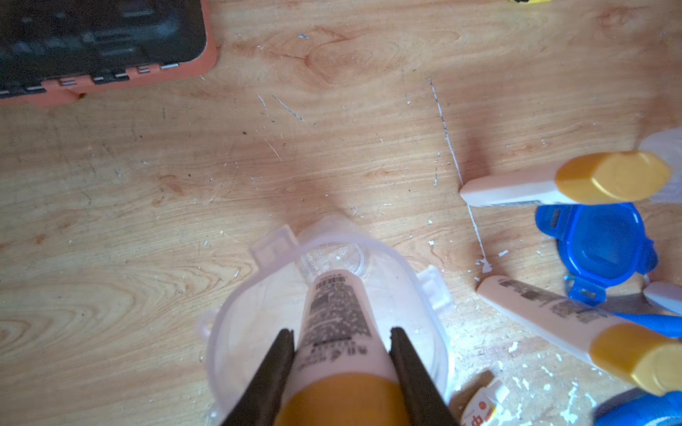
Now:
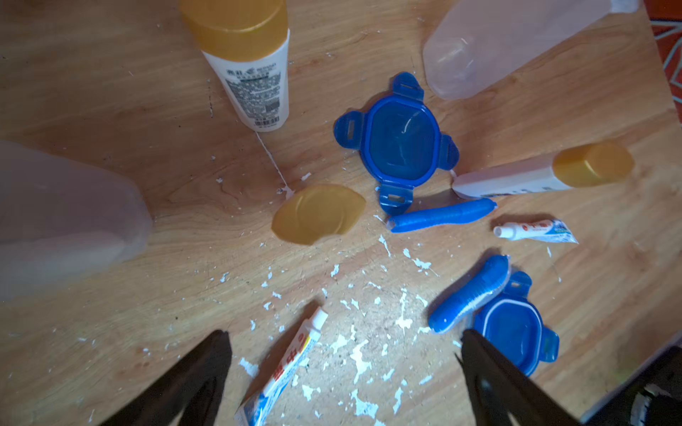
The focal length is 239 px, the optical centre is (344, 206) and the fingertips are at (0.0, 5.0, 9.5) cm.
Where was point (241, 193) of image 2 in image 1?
[446, 257]
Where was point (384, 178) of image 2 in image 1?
[580, 271]
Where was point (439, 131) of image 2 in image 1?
[645, 235]
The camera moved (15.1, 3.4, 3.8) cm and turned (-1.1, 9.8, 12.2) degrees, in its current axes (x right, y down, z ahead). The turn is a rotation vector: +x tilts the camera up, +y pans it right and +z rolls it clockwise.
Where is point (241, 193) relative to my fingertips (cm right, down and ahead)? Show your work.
In image 1: (446, 257)
Lens distortion: small
Without the rotation = (446, 257) rotated by (1.1, -9.8, -12.2) degrees = (408, 232)
Shift in x = 408 − 241 = 167 px
Pixels from centre = 408 − 344 = 64 px
Depth = (focal length × move right − pixels from centre × move ahead) ÷ shift = (239 × 15.1 − 64 × 3.8) ÷ 167 = (3608.9 − 243.2) ÷ 167 = 3365.7 ÷ 167 = 20.2 cm
Right of the camera = (x − centre x) × depth ÷ focal length = (241 − 344) × 20.2 ÷ 239 = -8.7 cm
Down from the camera = (y − centre y) × depth ÷ focal length = (193 − 206) × 20.2 ÷ 239 = -1.1 cm
Offset = (right, down, depth) − fingertips = (-8.7, -1.1, 20.2) − (0.0, 5.0, 9.5) = (-8.7, -6.1, 10.7) cm
If I closed now, would that point be between the fingertips? no
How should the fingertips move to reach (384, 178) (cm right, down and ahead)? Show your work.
In image 1: (580, 271)
Lens distortion: small
Without the rotation = (580, 271) rotated by (1.1, -9.8, -12.2) degrees = (516, 217)
Shift in x = 516 − 384 = 132 px
Pixels from centre = 516 − 344 = 172 px
Depth = (focal length × move right − pixels from centre × move ahead) ÷ shift = (239 × 15.1 − 172 × 3.8) ÷ 132 = (3608.9 − 653.6) ÷ 132 = 2955.3 ÷ 132 = 22.4 cm
Right of the camera ≈ 3.7 cm
Down from the camera ≈ -2.4 cm
Offset = (right, down, depth) − fingertips = (3.7, -2.4, 22.4) − (0.0, 5.0, 9.5) = (3.7, -7.4, 12.9) cm
If I closed now, would that point be between the fingertips? no
